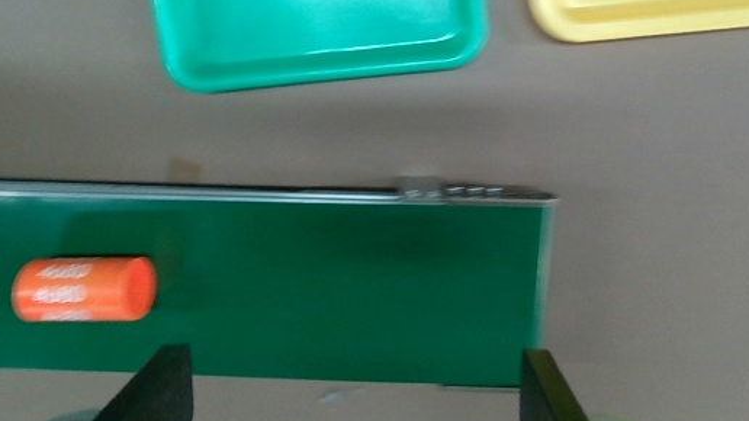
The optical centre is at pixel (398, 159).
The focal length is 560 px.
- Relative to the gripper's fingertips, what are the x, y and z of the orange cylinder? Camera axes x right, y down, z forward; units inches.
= (-7.5, 1.2, 9.0)
